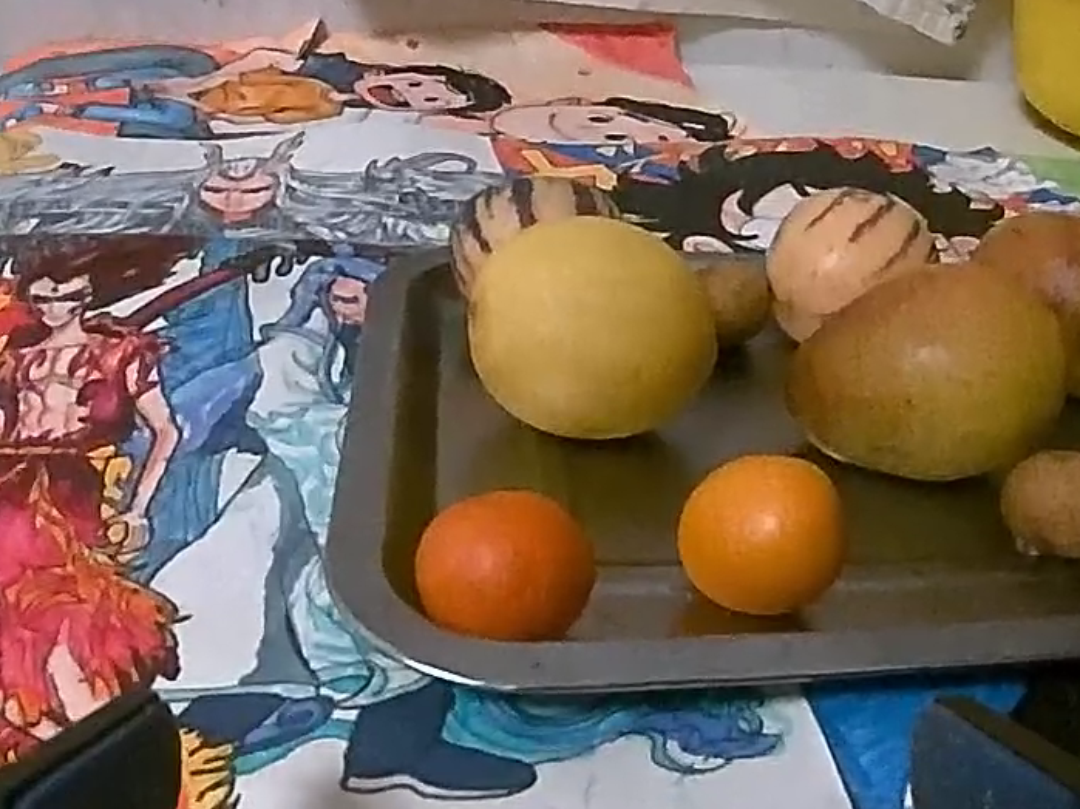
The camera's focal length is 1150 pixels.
Operator: Picture a shutter sliding down over the image from the top. Which gets covered first: the yellow round fruit near (589, 348) or the small brown longan near (1057, 502)?
Robot: the yellow round fruit
Operator: To set a cup down right next to the small brown longan near (1057, 502), which side of the image should it go on, right or left?
Robot: right
Operator: Suppose you tipped the photo onto its side so its top edge faced right. Which of the yellow round fruit near (589, 348) or the small brown longan near (1057, 502) would sit nearer the right edge?
Robot: the yellow round fruit
Operator: Which way should the camera turn, right or left, for the small brown longan near (1057, 502) to still be visible after whatever is at the centre of the current view has left the frame?
Robot: right
Operator: Is a leftward sweep from the image centre the one that risks meeting the greenish-brown fruit near (927, 368)?
Robot: no
Operator: Is it false that the small brown longan near (1057, 502) is bigger than the yellow round fruit near (589, 348) in real life?
Robot: yes
